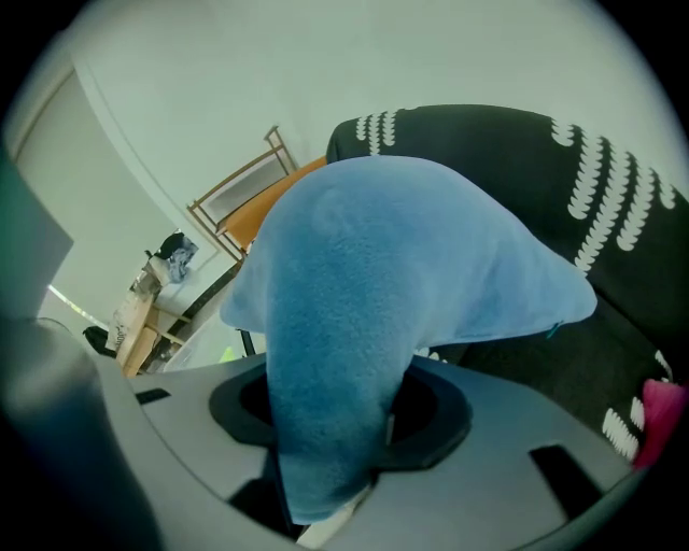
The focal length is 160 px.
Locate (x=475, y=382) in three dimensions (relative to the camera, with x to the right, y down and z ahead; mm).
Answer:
(60, 49, 52)

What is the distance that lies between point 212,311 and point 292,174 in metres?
1.29

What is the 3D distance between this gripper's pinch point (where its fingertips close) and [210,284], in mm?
1639

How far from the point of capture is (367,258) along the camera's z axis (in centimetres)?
7.0

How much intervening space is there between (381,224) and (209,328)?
3.038 feet

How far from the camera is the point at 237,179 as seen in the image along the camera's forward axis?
1.01 m

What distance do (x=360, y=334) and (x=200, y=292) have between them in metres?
1.74

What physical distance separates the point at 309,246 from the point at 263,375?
0.217 ft

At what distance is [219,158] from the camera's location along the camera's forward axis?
86.7cm

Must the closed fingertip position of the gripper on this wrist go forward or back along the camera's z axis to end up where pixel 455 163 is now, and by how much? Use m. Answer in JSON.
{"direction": "forward", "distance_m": 0.218}

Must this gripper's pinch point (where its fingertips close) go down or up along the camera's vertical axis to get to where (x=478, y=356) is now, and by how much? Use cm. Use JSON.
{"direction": "down", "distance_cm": 8.5}

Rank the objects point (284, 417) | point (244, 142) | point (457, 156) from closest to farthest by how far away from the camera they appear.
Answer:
point (284, 417) → point (457, 156) → point (244, 142)

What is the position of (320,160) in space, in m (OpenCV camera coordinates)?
(-0.087, -0.513, 0.685)

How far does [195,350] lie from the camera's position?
648mm

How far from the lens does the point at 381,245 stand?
7.1 centimetres

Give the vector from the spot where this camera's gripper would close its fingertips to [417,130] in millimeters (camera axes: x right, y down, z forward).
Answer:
(228, -449, 251)

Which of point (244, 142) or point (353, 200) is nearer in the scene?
point (353, 200)

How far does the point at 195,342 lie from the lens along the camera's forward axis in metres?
0.64

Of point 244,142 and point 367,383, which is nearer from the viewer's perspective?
point 367,383

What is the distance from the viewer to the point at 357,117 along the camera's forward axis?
518mm

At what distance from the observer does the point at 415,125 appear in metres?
0.35

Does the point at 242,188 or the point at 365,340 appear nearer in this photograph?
the point at 365,340

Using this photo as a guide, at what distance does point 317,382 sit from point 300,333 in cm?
2.2

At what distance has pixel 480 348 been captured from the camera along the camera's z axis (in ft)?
0.67

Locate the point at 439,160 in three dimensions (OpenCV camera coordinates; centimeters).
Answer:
(27.3, -29.8, 35.7)

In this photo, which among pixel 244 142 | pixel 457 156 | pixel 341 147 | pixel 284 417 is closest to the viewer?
pixel 284 417
